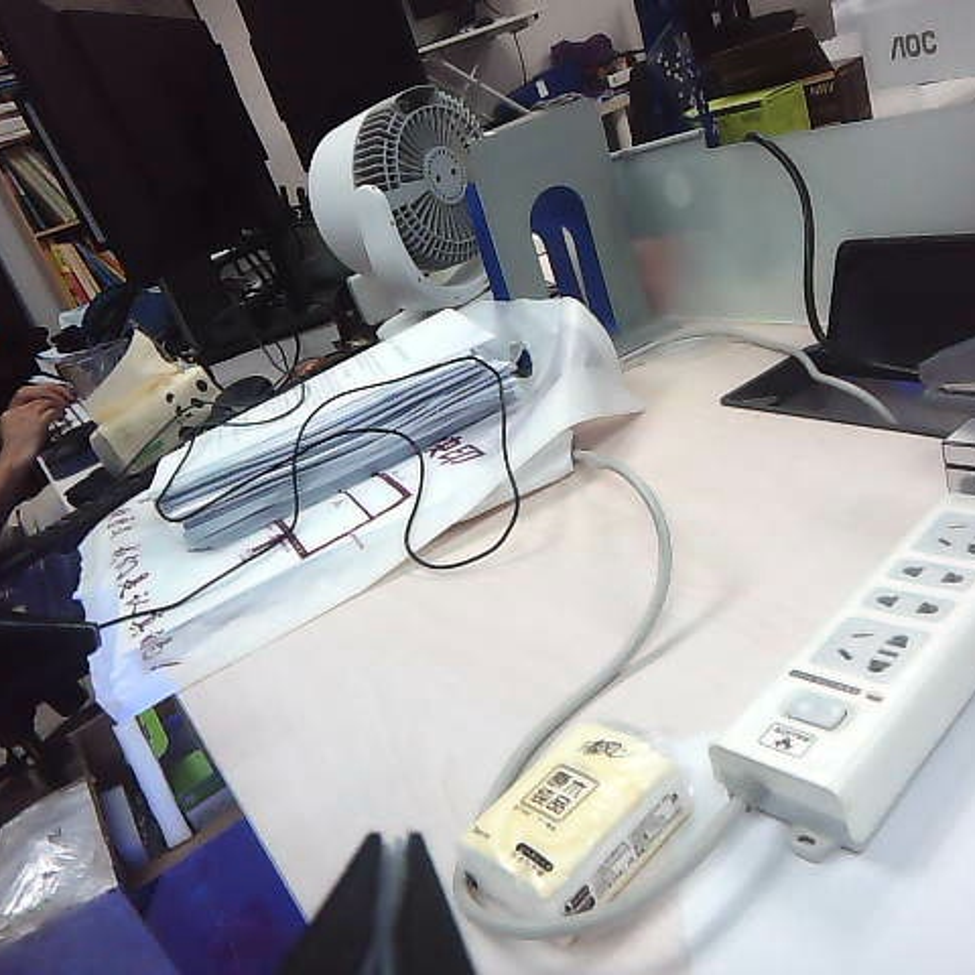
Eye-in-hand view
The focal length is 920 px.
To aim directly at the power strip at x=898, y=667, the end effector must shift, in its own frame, down.
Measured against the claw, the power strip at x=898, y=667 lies right.
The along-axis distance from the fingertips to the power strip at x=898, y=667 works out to 0.20 metres.
